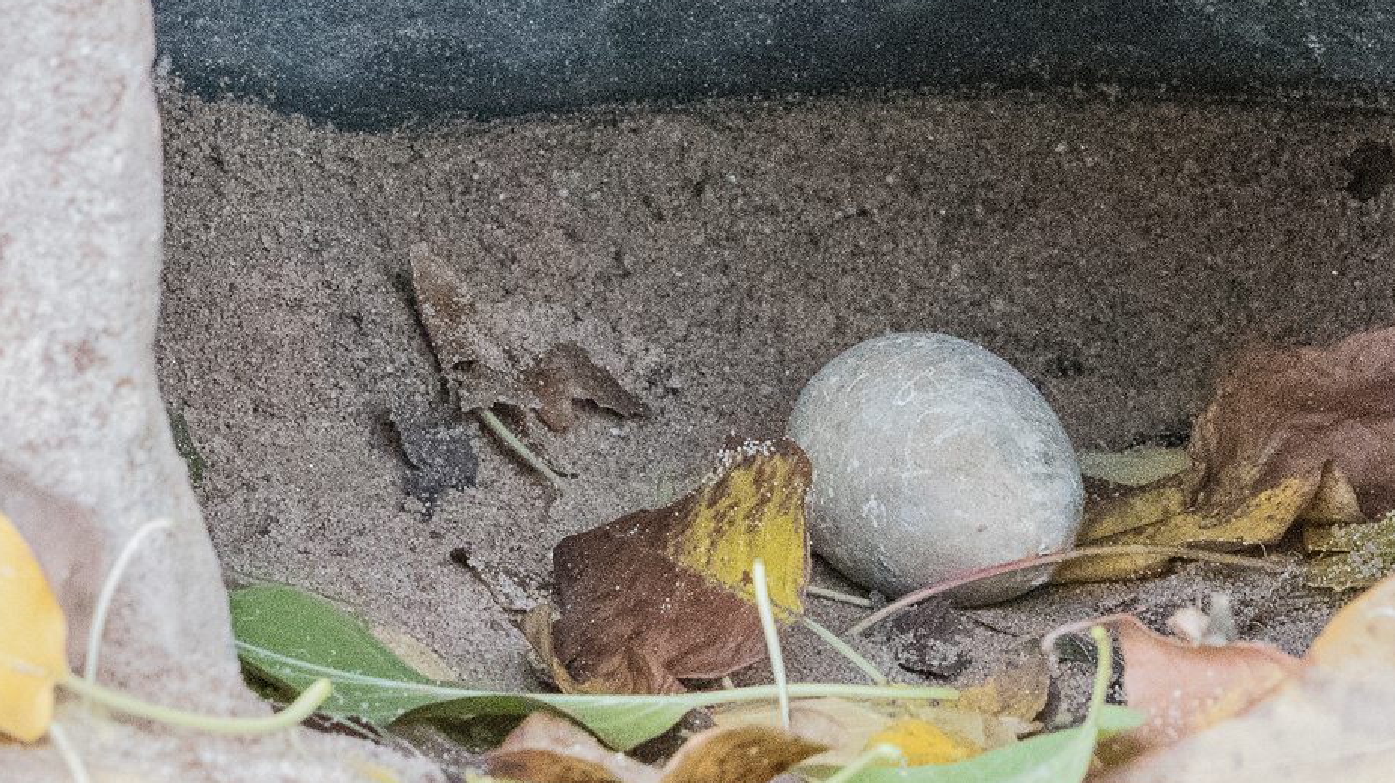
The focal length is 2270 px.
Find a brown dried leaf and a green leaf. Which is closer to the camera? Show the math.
Brown dried leaf: pixel (641, 782), depth: about 29.4 cm
Green leaf: pixel (392, 685), depth: about 34.9 cm
Compare the depths: 29.4 < 34.9
Closer to the camera: brown dried leaf
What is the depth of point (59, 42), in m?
0.287
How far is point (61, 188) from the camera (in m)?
0.288
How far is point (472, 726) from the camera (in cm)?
35.7
